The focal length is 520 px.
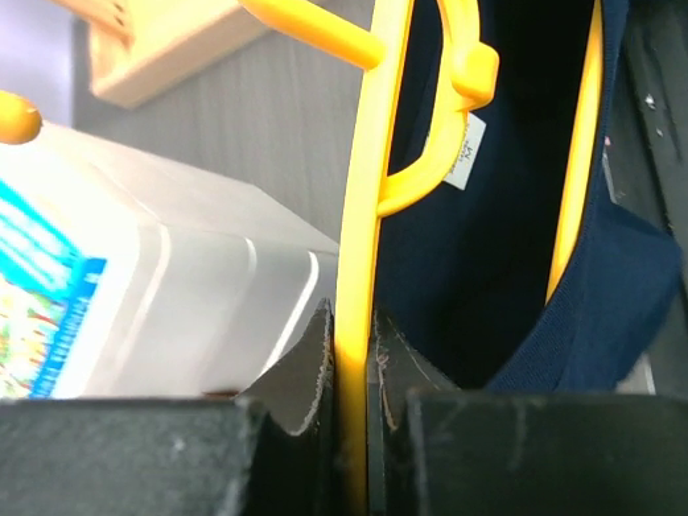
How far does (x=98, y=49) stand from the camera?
689 millimetres

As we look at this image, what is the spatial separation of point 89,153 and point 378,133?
0.33 m

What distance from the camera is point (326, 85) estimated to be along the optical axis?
0.55 meters

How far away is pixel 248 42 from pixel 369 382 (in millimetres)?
601

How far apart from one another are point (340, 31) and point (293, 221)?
0.42 m

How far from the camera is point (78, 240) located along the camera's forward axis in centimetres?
30.1

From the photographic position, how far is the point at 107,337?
30.7cm

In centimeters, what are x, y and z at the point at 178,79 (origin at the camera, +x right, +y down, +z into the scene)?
(-21.1, -22.9, 66.8)

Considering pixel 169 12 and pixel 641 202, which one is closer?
pixel 641 202

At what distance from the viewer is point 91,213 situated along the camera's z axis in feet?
1.00

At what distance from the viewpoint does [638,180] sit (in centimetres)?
38.5

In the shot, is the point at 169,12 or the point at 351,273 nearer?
the point at 351,273

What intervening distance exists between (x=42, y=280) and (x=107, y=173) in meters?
0.08

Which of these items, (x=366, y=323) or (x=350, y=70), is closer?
(x=366, y=323)

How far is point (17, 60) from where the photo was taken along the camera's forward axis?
75.8 centimetres

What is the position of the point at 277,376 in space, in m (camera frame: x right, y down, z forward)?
(-0.011, 0.021, 0.092)

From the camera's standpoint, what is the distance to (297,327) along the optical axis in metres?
0.46

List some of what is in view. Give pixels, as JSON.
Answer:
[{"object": "hanger", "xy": [370, 181]}, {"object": "t-shirt", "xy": [526, 207]}]
